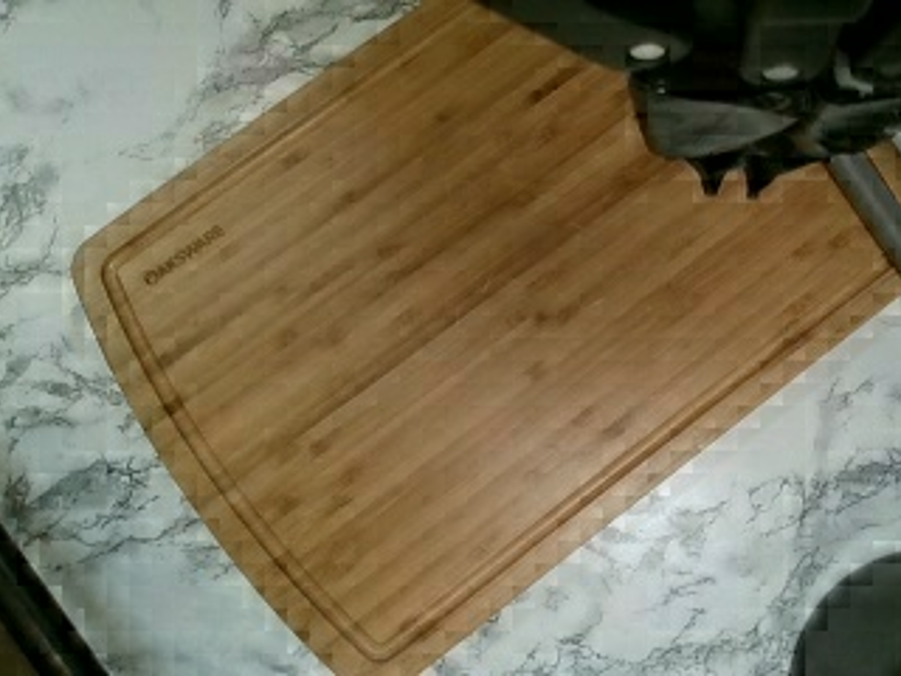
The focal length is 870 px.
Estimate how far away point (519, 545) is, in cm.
46.1
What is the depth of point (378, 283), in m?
0.48
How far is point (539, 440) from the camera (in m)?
0.47
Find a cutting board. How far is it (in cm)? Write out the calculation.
Location: (463, 325)
Opposite edges: (307, 86), (633, 499)
Apparent size = √((633 − 307)² + (499 − 86)²) = 526 px
True size ≈ 29.3 cm
Depth = focal length × true size ÷ apparent size = 870 × 29.3 ÷ 526 = 48.5 cm
